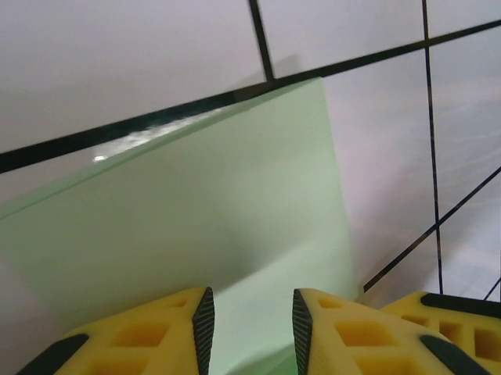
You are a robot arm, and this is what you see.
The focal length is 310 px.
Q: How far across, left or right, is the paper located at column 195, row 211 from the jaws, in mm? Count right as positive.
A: -17
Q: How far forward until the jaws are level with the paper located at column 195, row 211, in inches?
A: 0.4
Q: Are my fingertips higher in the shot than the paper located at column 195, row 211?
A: no
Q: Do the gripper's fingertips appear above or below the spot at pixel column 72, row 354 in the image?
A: above
